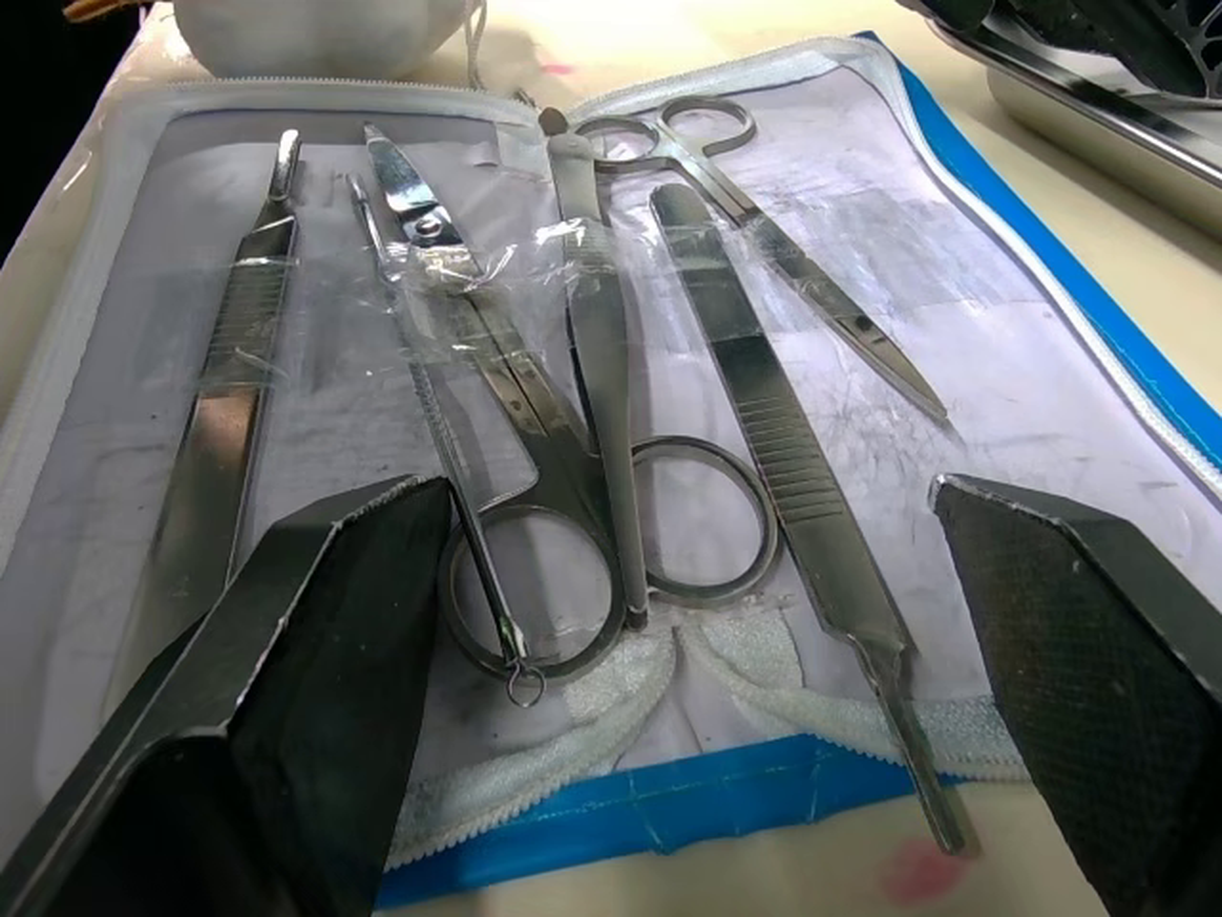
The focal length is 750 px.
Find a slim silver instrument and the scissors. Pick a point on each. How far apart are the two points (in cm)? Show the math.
Slim silver instrument: at (850, 597), depth ≈ 10.1 cm
Scissors: at (673, 151), depth ≈ 17.7 cm
Gap in the image plane ≈ 9.3 cm
Depth gap = 17.7 - 10.1 = 7.6 cm
Total distance = √(gap in the image plane² + depth gap²) = √(9.3² + 7.6²) = 12.0 cm
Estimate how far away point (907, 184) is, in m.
0.172
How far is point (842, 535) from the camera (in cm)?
10.6
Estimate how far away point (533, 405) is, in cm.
11.8
